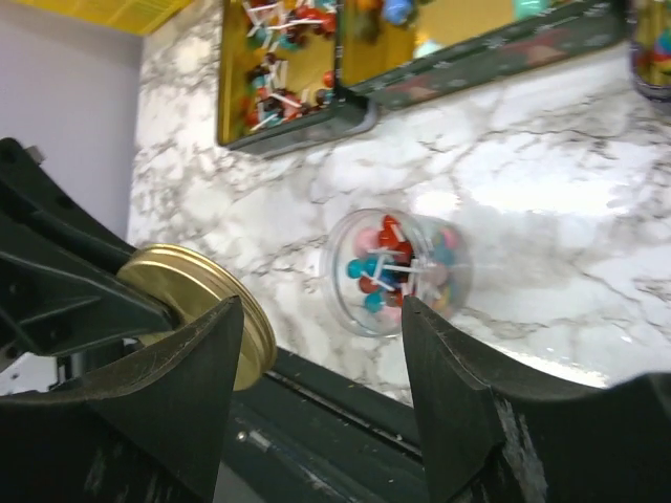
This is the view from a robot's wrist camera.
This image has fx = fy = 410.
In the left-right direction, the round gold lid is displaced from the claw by 2.6 inches to the left.
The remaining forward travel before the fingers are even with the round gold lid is 1.0 inches.
